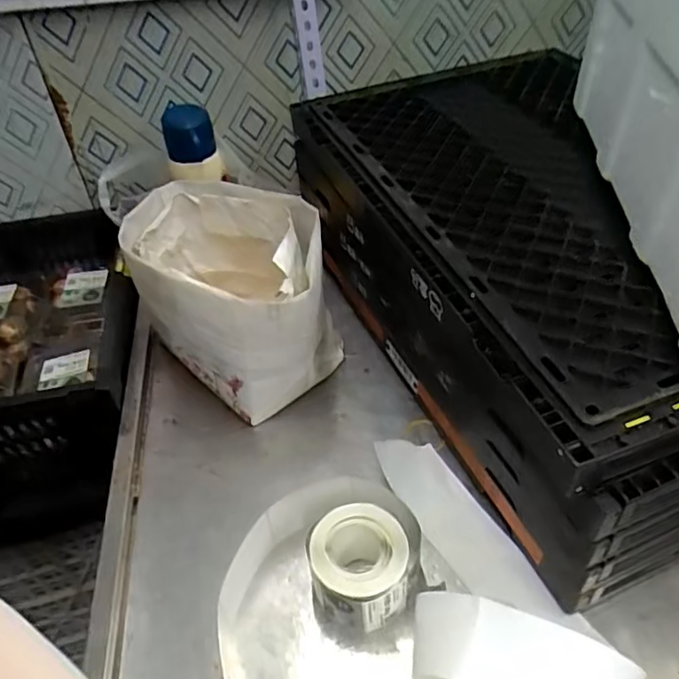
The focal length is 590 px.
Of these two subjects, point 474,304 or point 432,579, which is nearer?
point 474,304

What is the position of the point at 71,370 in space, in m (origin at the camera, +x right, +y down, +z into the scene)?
(-0.340, 0.039, 0.750)

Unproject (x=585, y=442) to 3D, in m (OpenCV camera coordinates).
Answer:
(0.152, 0.064, 0.366)

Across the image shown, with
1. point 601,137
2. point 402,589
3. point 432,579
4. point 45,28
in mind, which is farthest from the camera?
point 45,28

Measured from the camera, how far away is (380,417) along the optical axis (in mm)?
664

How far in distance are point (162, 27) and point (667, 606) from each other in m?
0.92

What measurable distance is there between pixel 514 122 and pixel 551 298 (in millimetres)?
308

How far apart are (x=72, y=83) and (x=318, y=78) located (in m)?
0.34

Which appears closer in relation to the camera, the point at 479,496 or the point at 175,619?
the point at 175,619

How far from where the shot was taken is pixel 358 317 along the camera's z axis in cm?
79.5

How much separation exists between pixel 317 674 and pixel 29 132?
0.80m

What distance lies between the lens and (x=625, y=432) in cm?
37.2

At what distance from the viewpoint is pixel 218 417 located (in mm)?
676

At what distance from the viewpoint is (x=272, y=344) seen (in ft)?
1.90

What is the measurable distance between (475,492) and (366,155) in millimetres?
382

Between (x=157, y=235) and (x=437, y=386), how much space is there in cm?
37.6

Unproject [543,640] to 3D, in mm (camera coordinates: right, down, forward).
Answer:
(144, 212, 417)

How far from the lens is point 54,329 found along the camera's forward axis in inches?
32.85

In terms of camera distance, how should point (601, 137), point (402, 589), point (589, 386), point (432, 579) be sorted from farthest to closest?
point (601, 137) → point (432, 579) → point (402, 589) → point (589, 386)

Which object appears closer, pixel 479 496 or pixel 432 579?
pixel 432 579

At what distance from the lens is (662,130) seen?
17.30 inches

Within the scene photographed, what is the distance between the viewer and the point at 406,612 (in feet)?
1.64

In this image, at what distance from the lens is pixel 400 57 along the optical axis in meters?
0.95
